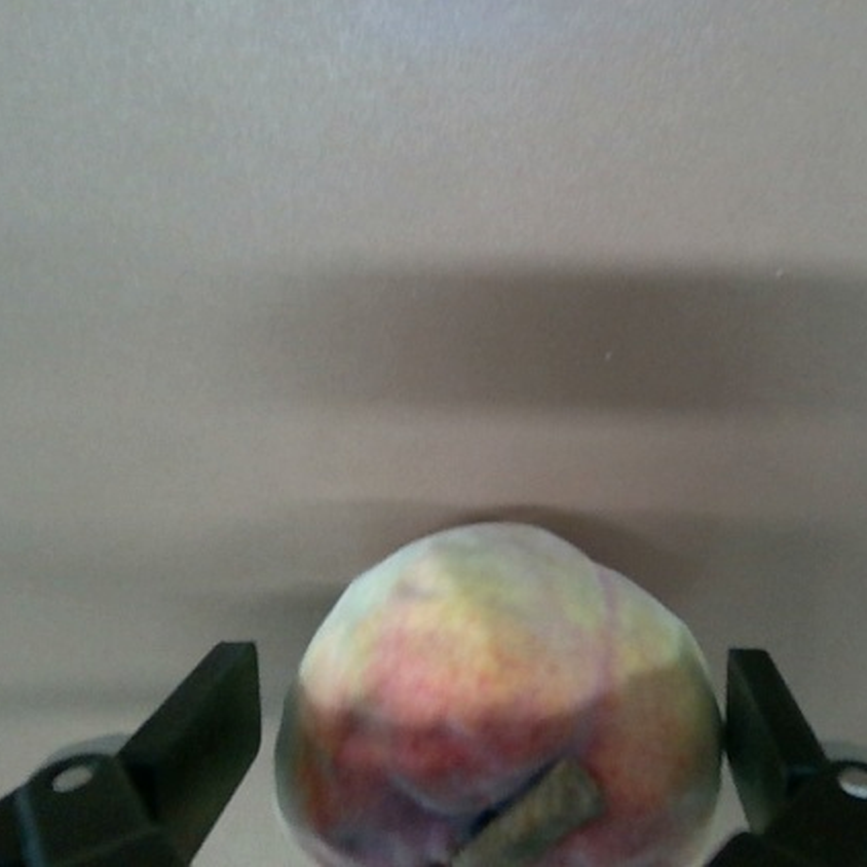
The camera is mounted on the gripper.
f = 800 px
Question: In camera terms, does the TCP go up or down to point at the peach?
Answer: To line up on the peach, the camera view shows the gripper should go up.

